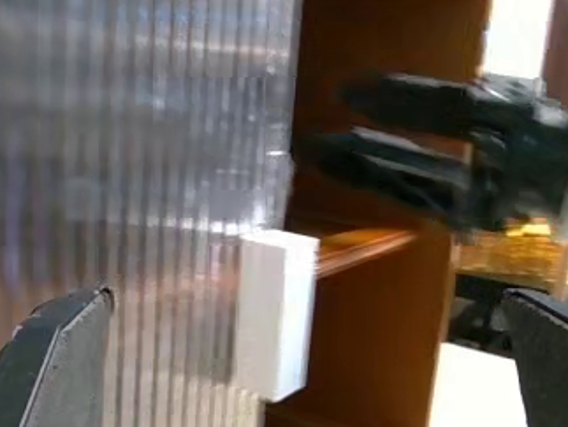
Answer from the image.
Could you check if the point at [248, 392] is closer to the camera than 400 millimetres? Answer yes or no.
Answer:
yes
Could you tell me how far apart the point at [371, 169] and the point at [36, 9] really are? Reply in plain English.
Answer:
The actual distance between the point at [371, 169] and the point at [36, 9] is close to 194 millimetres.
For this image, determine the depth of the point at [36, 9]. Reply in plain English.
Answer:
The camera's distance to the point at [36, 9] comes out to 200 millimetres.
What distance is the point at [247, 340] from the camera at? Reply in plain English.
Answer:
From where the picture was taken, the point at [247, 340] is about 298 millimetres away.
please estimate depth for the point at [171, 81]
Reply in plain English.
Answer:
The camera is separated from the point at [171, 81] by 252 millimetres.
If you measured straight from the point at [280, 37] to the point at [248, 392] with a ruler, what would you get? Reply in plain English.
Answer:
The segment joining the point at [280, 37] and the point at [248, 392] has a length of 159 millimetres.
